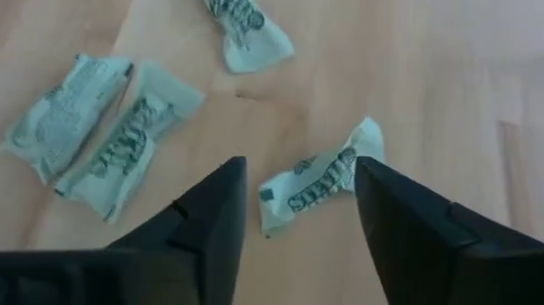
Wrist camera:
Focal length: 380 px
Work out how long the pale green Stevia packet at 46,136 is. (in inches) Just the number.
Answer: 2
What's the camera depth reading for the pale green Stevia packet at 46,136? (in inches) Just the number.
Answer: 5
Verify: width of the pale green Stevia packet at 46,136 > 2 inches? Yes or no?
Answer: no
